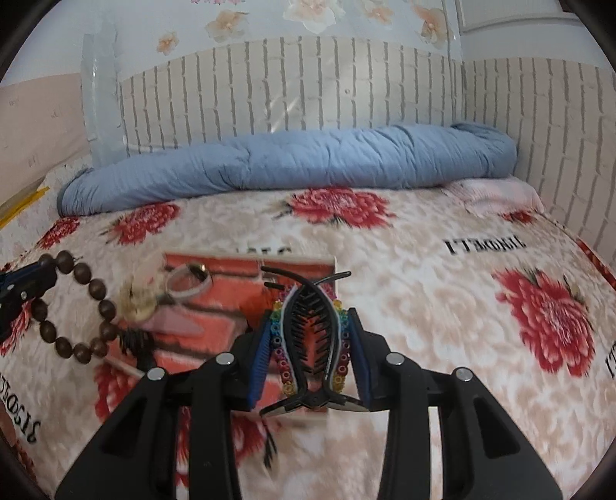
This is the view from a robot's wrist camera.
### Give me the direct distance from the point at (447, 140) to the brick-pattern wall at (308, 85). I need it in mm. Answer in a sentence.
The distance from the point at (447, 140) to the brick-pattern wall at (308, 85) is 658 millimeters.

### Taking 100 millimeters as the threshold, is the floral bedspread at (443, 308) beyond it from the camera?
yes

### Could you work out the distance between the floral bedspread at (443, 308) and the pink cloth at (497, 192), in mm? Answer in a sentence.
The segment joining the floral bedspread at (443, 308) and the pink cloth at (497, 192) has a length of 581 millimeters.

